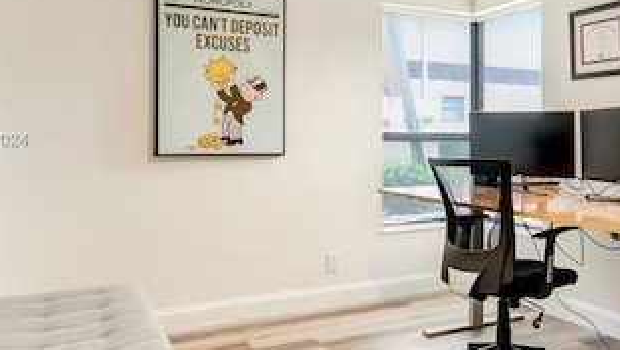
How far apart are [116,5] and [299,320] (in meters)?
2.12

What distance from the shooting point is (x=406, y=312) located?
4.01 metres

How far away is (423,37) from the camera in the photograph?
4.51m

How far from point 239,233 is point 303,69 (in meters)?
1.11

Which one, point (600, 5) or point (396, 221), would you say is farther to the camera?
point (396, 221)

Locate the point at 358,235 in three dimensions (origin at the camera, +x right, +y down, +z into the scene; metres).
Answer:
(0.34, 0.41, 4.25)

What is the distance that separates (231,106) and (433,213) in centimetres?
169

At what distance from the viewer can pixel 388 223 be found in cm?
442

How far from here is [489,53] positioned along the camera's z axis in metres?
4.53

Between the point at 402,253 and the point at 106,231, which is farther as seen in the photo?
the point at 402,253

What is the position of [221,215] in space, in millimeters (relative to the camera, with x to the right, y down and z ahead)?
(-510, 236, 3917)

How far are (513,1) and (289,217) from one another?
2.10 m

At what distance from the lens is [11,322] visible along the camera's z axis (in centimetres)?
251

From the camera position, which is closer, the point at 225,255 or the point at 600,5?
the point at 600,5

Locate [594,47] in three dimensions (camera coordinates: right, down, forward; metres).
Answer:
(1.66, -0.74, 3.39)

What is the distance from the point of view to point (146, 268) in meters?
3.78

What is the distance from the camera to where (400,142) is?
4450 millimetres

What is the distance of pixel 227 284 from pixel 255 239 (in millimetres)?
308

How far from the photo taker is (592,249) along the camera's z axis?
3492mm

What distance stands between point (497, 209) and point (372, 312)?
1.66 m

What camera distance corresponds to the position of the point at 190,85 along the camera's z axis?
3.78 metres
